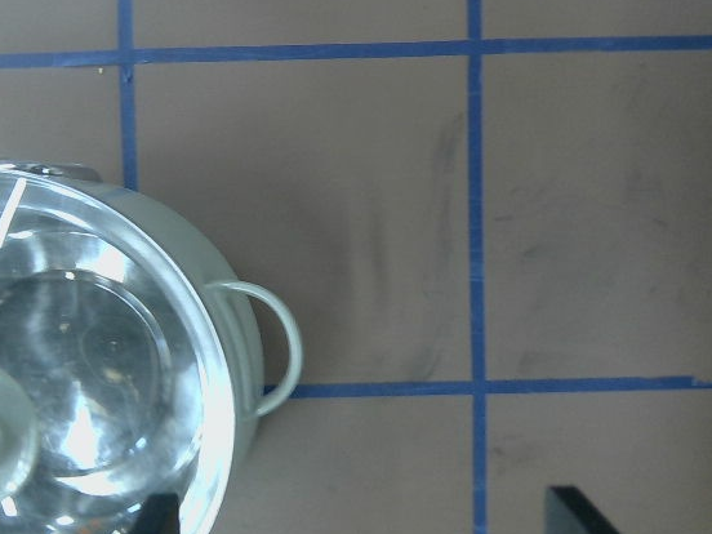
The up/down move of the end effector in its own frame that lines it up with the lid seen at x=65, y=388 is 0.031m down.
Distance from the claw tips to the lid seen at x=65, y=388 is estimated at 0.285m.
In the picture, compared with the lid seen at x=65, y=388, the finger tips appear lower.
